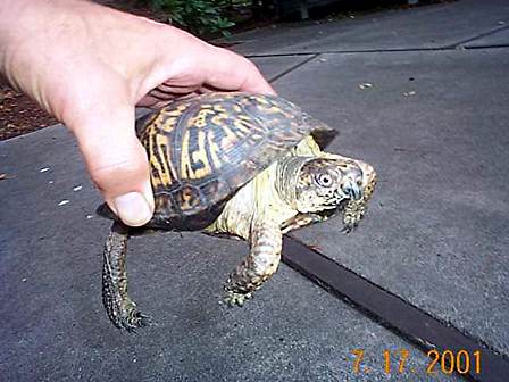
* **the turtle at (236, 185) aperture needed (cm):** 10
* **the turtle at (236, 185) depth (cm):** 32
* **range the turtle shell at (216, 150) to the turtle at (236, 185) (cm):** 2
